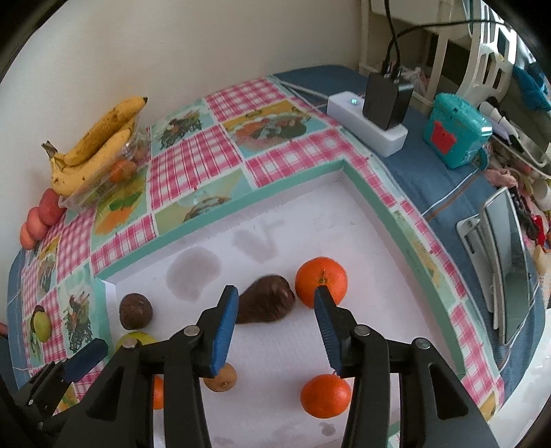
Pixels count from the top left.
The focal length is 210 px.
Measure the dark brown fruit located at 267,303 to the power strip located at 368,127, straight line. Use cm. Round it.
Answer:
23 cm
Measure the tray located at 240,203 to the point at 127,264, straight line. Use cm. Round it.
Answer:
14 cm
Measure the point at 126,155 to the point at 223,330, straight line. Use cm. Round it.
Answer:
27 cm
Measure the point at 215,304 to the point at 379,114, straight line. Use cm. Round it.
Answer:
26 cm
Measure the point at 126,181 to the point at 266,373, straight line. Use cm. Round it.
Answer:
32 cm
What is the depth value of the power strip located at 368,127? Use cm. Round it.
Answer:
21 cm
